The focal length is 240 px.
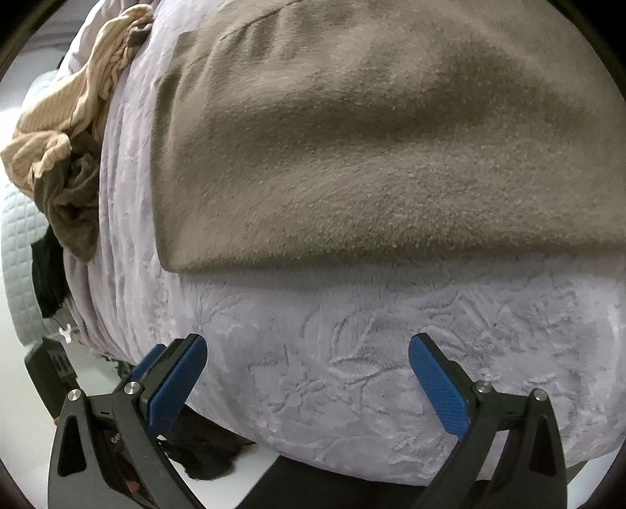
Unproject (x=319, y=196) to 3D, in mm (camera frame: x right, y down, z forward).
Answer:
(6, -33, 111)

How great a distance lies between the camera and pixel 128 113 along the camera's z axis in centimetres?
24.0

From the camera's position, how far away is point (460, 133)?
0.248 ft

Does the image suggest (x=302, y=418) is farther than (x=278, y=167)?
Yes

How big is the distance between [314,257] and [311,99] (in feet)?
0.27

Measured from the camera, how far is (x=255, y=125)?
12.3cm

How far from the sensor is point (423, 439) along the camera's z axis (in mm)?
108

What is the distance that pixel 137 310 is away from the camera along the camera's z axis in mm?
271

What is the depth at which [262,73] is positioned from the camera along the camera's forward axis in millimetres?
109

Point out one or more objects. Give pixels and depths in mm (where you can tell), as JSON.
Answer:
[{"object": "garment", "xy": [372, 157], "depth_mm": 96}, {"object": "tan ribbed cloth", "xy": [78, 110]}, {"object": "blanket", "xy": [352, 352], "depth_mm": 126}]

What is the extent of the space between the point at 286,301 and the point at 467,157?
0.396ft

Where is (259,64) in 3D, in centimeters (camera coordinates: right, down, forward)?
(-3.1, -12.7, 11.0)

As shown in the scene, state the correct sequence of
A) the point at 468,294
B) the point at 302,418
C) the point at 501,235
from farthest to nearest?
the point at 302,418
the point at 468,294
the point at 501,235

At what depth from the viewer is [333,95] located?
3.91 inches

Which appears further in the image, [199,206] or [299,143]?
[199,206]

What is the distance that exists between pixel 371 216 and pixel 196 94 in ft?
0.54

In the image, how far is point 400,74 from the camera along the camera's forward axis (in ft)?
0.27

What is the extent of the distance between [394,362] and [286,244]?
0.278ft
